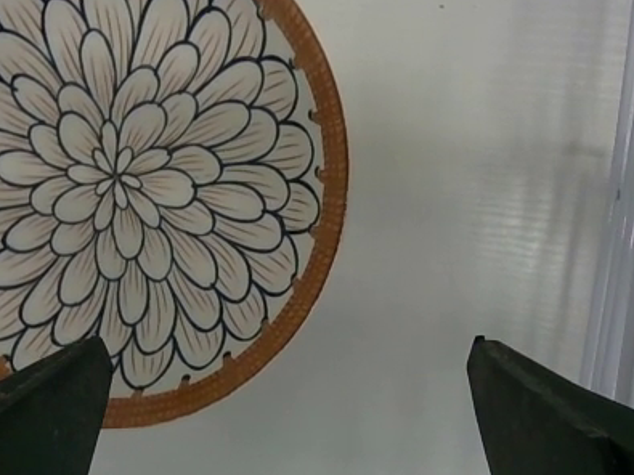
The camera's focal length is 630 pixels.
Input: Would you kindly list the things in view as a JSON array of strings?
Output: ["round plate or mat with a petal pattern", "pale surface", "clear ridged strip", "two dark gripper fingers"]
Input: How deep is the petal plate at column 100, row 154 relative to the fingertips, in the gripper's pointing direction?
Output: 5.0 inches.
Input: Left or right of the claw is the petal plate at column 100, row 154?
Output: The petal plate at column 100, row 154? left.
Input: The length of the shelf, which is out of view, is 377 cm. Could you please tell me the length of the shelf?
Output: It is 377 cm.
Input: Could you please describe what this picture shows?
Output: A round, petal-patterned item with a brown rim lies on a pale surface, with two dark gripper fingers at the bottom and a clear ridged strip along the right side.
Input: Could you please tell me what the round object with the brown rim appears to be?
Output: It appears to be a round plate or placemat decorated with a petal pattern.
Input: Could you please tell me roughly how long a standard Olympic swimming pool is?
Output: A standard Olympic swimming pool is 50 metres long.
